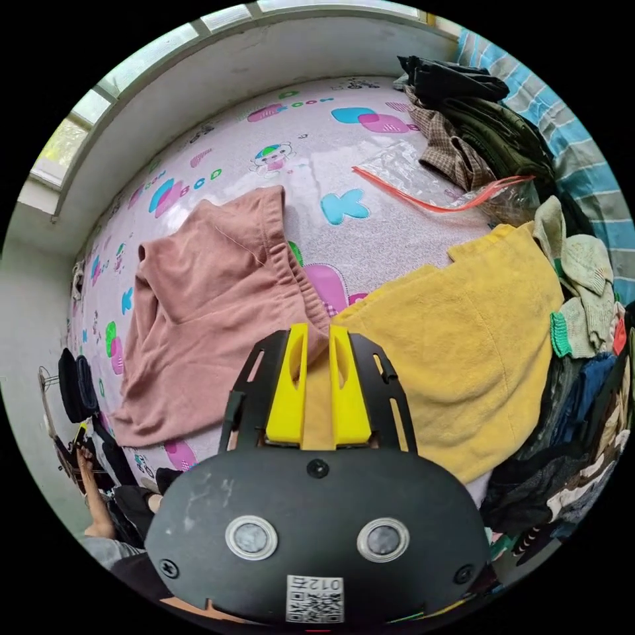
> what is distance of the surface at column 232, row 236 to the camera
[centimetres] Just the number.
49
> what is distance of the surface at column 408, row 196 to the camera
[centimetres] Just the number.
45
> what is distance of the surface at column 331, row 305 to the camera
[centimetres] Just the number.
48
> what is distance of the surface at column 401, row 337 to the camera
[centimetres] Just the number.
36
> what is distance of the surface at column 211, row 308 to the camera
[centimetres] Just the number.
52
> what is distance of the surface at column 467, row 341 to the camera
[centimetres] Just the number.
32
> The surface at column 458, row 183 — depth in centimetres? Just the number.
42
